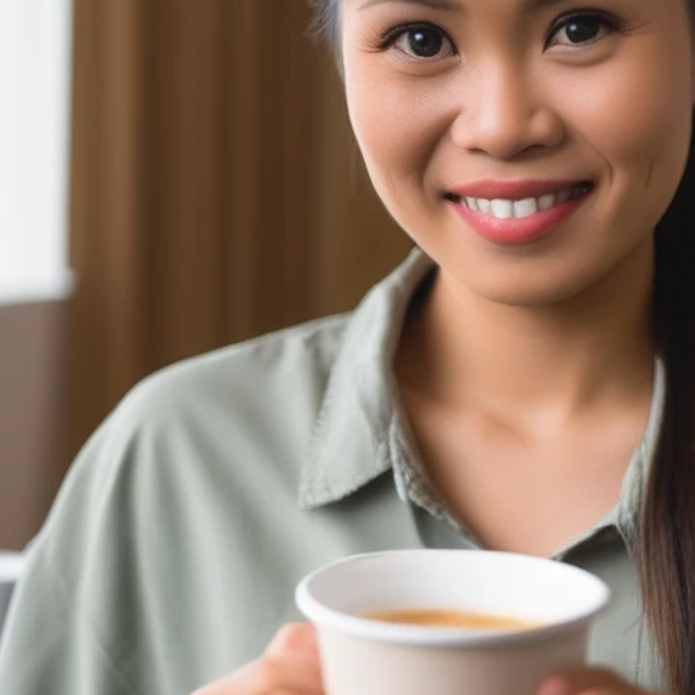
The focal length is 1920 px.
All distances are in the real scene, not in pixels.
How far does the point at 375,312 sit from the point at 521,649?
1.58ft

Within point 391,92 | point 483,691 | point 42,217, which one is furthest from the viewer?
point 42,217

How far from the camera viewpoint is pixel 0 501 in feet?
6.94

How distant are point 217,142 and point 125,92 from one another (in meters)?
0.25

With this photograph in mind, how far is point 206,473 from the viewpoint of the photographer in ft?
3.95

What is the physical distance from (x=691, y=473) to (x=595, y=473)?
0.07 metres

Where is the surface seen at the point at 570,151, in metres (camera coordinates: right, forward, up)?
(0.12, 1.05, 0.11)

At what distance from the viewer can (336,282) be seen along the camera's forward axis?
3001 millimetres

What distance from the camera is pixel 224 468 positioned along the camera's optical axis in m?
1.21

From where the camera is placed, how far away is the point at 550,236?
3.54 ft

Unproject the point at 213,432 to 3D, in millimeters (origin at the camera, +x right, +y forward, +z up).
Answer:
(-84, 1217, -54)

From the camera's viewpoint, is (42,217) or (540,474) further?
(42,217)

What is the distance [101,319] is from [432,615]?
4.74ft

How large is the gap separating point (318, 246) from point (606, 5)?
1908mm

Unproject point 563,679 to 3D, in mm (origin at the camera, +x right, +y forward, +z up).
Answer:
(94, 832, -145)

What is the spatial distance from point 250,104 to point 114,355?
0.51 metres

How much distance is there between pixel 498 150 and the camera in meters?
1.04

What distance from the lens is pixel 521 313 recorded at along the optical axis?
1.22 m

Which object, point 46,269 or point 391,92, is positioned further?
point 46,269

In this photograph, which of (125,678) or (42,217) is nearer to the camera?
(125,678)

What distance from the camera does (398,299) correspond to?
1269 millimetres

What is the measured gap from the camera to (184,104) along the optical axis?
2492mm

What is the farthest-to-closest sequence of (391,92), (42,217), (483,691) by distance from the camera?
(42,217)
(391,92)
(483,691)
